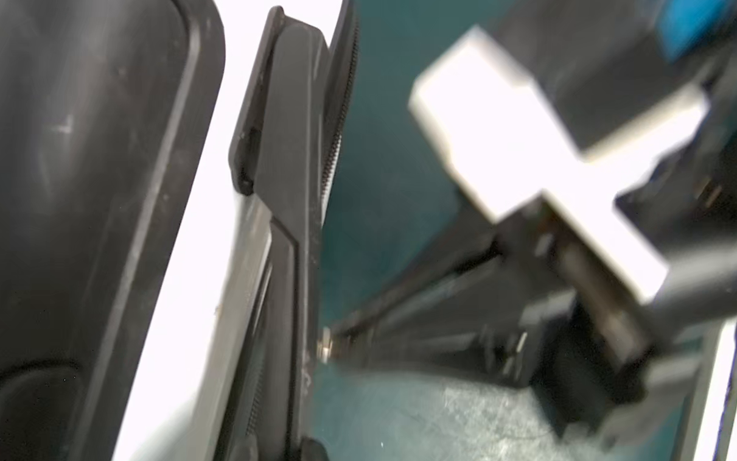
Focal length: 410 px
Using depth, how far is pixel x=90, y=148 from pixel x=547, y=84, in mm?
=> Roughly 98 mm.
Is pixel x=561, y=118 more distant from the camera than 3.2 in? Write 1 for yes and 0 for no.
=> 1
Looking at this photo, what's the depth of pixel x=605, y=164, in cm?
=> Maybe 12.1 cm.
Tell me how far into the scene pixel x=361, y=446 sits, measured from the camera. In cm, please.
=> It's about 30.0 cm away.
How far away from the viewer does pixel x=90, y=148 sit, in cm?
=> That's 6.4 cm.
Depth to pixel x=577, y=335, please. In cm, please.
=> It's about 16.4 cm away.
